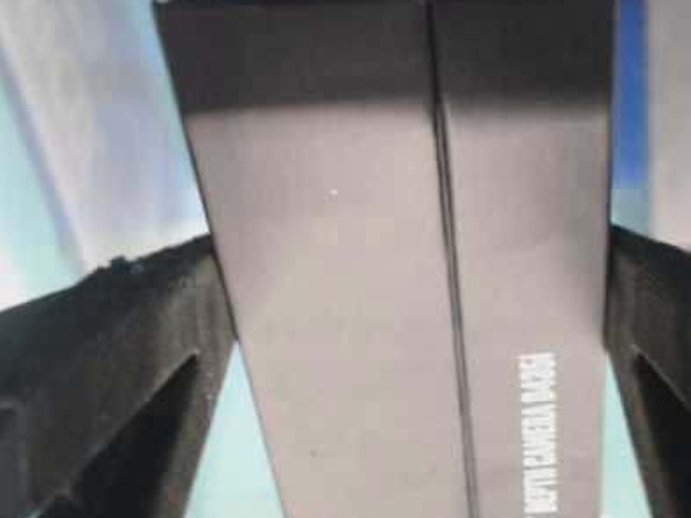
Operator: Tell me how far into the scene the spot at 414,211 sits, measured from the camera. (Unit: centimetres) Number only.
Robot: 13.7
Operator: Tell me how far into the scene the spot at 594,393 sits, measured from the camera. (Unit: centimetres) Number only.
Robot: 15.8
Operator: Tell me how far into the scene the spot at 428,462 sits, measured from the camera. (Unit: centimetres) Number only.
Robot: 16.8
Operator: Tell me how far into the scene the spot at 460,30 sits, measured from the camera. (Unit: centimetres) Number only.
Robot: 11.9
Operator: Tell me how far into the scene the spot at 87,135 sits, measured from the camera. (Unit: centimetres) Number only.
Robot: 24.2
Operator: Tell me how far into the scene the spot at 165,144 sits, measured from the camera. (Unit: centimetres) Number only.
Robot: 29.5
